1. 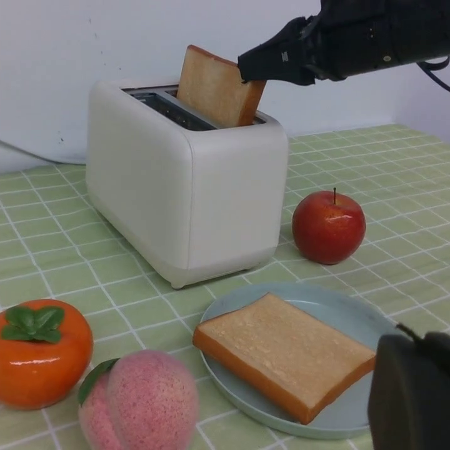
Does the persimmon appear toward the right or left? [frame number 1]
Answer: left
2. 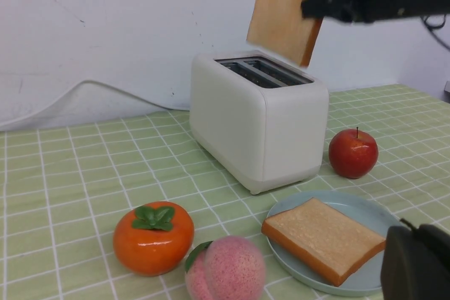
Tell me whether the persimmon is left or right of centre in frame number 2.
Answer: left
